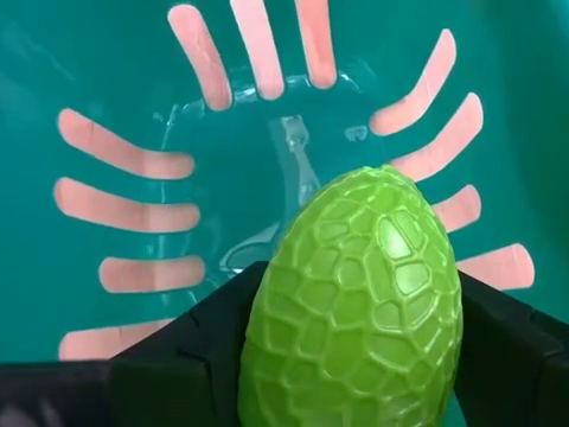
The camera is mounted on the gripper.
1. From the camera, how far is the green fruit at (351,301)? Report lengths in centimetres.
Approximately 6.7 cm
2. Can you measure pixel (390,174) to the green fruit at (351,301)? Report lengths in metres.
Approximately 0.034 m
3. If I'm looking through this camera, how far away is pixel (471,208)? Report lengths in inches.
Approximately 5.4 in
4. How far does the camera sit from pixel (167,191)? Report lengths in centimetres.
Approximately 19.0 cm
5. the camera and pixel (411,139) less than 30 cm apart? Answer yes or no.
Yes
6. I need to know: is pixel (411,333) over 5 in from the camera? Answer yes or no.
No
